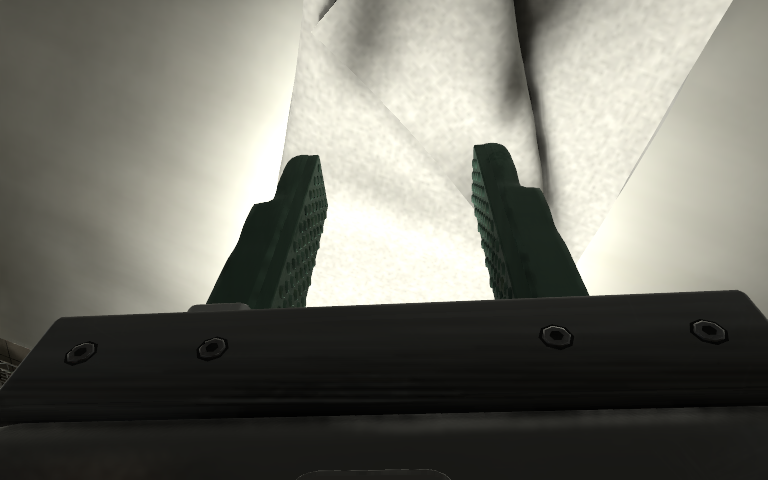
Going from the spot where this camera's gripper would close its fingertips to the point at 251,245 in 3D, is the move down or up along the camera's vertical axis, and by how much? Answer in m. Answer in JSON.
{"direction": "down", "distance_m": 0.022}

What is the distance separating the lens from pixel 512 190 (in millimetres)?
128

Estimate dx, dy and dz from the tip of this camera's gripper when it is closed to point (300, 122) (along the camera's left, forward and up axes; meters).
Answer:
(0.039, 0.042, 0.028)

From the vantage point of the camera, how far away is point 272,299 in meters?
0.103

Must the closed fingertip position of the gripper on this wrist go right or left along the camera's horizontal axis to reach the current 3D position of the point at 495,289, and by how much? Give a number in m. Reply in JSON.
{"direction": "right", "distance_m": 0.022}

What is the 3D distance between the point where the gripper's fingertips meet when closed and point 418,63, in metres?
0.045

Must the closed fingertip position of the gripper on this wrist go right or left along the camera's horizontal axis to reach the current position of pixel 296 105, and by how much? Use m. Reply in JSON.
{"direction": "left", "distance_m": 0.040}

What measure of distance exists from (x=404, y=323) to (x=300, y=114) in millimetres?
148

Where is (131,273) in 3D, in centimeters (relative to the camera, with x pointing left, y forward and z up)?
(15.1, 29.6, -2.0)

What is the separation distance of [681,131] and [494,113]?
0.074 m

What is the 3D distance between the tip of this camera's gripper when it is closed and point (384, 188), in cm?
5.1

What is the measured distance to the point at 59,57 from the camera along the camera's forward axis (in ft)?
0.734

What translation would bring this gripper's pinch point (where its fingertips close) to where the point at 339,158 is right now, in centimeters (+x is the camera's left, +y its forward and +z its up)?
(2.3, 4.5, 1.3)

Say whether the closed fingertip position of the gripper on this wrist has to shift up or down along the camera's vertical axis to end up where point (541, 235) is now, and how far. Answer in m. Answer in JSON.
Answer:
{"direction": "down", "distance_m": 0.020}

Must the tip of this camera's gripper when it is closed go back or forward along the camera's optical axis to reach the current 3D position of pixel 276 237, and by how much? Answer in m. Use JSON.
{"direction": "back", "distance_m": 0.042}

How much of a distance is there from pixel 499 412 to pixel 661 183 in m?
0.172

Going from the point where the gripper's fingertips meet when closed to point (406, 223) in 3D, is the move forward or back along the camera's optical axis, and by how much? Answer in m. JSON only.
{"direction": "forward", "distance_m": 0.057}

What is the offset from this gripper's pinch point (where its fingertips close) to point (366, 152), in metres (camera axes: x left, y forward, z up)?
(0.012, 0.044, 0.016)

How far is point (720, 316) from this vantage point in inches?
2.79

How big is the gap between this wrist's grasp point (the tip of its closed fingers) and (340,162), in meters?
0.053
